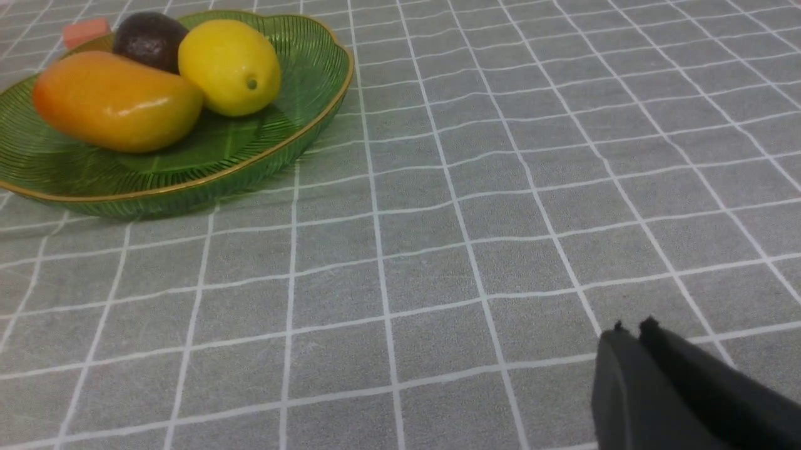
Width of the mango at (117, 104) please. No need to be exact. Say it as you would aloud. Answer: six centimetres
Width of the lemon please. No need to be exact. Say it as you would aloud. Answer: six centimetres
For the log: distance between the lemon at (226, 52) and the plate at (67, 174)? No need to be exact. Say it as you would aloud. Answer: thirteen centimetres
